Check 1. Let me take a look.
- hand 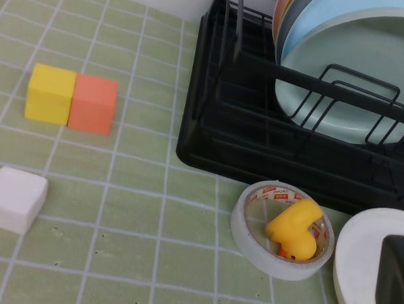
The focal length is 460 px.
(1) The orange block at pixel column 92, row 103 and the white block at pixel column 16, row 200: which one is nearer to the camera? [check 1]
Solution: The white block.
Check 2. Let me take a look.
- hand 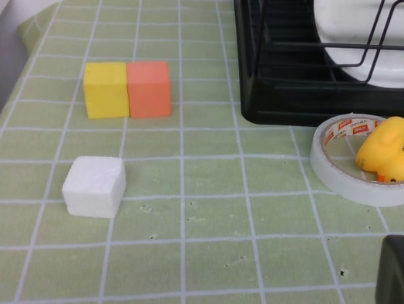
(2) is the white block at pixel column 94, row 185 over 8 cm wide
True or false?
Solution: False.
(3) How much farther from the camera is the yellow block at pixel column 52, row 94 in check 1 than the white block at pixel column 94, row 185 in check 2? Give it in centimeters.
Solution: 8.4 cm.
